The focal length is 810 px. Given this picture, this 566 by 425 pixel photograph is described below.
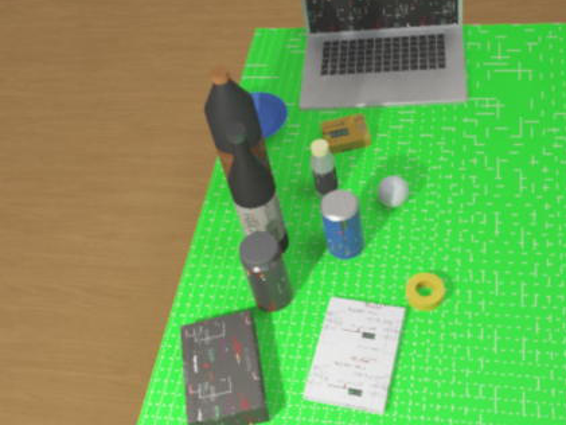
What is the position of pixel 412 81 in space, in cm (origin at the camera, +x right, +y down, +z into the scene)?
(26.7, -27.2, 166.6)

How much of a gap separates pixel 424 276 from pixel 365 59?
57.5 cm

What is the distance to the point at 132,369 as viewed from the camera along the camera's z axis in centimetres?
221.9

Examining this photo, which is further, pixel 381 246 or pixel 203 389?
pixel 381 246

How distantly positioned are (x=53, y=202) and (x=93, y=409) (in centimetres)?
79.0

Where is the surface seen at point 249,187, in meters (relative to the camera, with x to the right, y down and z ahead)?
(-0.054, -0.040, 1.306)

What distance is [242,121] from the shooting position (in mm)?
1364

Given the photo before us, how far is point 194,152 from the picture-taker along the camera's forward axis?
2699mm

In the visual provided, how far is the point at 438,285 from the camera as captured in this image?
1.344m

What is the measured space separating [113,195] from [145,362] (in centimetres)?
64.5

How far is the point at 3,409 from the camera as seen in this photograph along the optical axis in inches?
86.86

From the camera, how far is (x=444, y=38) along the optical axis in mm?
1731

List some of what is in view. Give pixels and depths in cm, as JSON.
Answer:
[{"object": "laptop", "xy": [382, 24], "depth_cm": 176.4}, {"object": "bottle", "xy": [323, 168], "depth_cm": 145.1}, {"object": "book", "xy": [355, 355], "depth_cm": 129.6}, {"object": "ball", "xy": [393, 191], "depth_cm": 144.3}]

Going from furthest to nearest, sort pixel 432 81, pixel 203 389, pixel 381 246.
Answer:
pixel 432 81, pixel 381 246, pixel 203 389

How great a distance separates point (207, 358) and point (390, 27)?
0.873 meters

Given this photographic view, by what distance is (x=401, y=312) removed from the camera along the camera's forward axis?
52.42 inches

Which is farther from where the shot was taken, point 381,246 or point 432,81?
point 432,81

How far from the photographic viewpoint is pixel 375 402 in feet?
4.074
